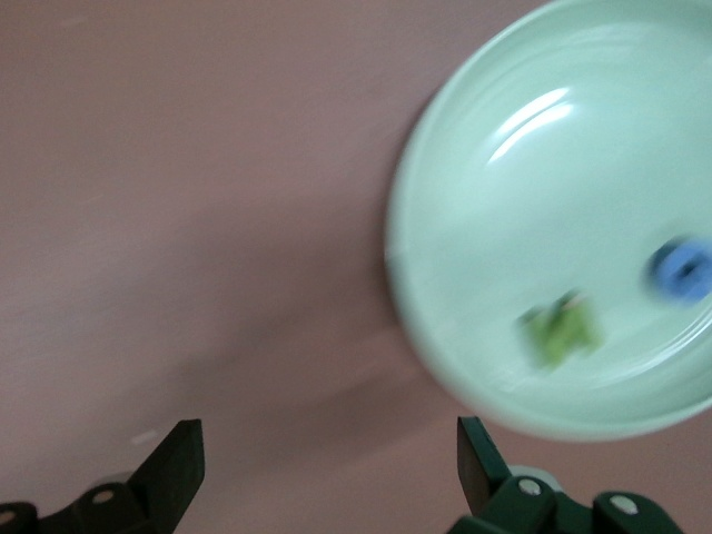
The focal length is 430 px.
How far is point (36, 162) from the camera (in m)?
0.208
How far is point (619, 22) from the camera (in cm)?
18.4
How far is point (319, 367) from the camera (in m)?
0.228
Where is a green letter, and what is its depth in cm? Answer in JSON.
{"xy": [562, 329], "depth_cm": 22.0}
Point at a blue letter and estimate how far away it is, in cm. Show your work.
Location: (680, 270)
Opposite edges: (679, 238), (679, 298)
Size in pixels = 298 - 238 = 60 px
True size ≈ 3.0 cm
Depth = focal length × true size / size in pixels = 430 × 3.0 / 60 = 21.5 cm
